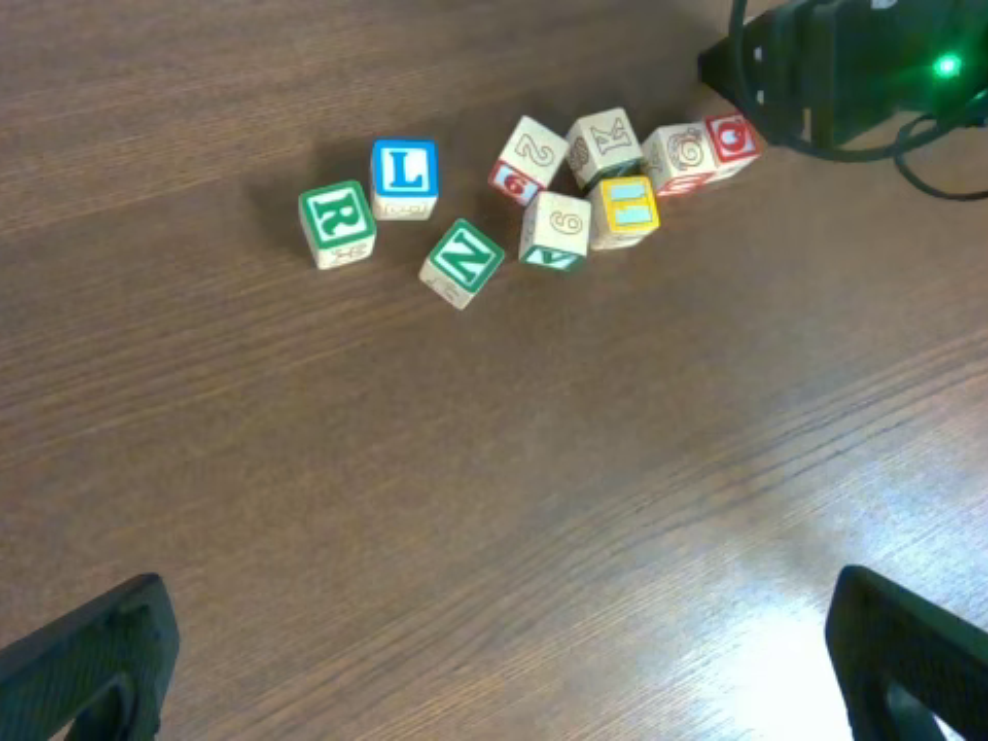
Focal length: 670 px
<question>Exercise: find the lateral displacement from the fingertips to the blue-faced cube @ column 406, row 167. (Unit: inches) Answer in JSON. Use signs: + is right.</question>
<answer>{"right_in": -2}</answer>
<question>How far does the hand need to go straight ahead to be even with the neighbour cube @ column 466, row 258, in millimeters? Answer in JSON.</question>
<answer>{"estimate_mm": 254}</answer>
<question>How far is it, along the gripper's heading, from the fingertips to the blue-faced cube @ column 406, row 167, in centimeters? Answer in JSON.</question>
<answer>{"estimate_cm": 27}</answer>
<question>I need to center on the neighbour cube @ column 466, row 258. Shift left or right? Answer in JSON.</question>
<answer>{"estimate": "left"}</answer>
